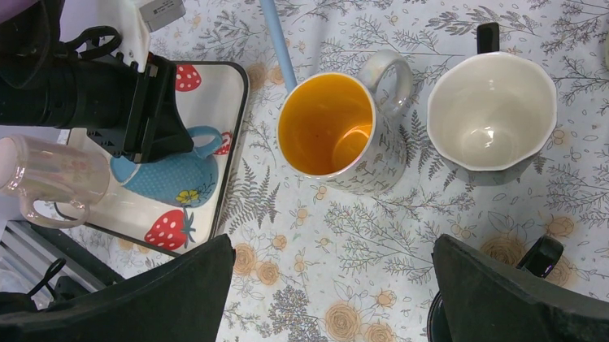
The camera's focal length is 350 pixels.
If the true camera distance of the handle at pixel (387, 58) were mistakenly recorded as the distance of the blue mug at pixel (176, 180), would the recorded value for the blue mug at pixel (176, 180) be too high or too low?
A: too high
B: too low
B
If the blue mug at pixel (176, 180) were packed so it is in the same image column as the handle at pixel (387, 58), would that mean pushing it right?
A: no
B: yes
B
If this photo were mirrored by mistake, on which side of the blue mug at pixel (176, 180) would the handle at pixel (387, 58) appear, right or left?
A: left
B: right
A
